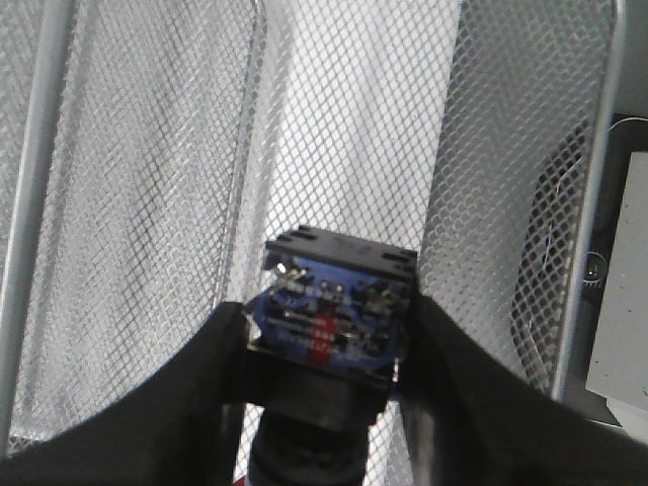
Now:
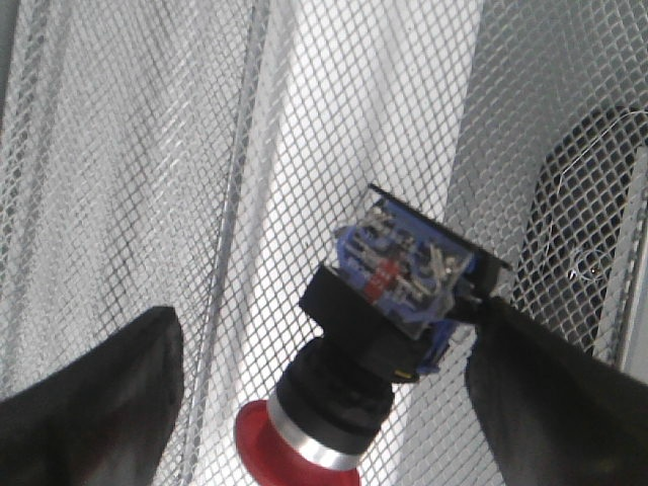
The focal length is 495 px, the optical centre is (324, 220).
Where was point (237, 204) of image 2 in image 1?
[241, 199]
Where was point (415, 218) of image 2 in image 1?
moved
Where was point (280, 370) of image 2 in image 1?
hidden
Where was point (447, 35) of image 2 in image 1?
[426, 52]
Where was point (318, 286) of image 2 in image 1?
moved
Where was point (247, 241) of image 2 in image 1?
[250, 237]
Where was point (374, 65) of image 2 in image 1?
[362, 78]
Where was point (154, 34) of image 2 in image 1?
[166, 53]
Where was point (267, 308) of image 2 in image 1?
hidden
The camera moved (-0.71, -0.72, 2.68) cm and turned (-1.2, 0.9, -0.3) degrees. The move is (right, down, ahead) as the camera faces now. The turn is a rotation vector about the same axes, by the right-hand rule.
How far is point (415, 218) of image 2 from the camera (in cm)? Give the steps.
In image 1: it moved, so can't triangulate
Depth: about 13.2 cm
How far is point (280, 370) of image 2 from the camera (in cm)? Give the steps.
In image 1: hidden, so can't triangulate
Depth: about 25.9 cm
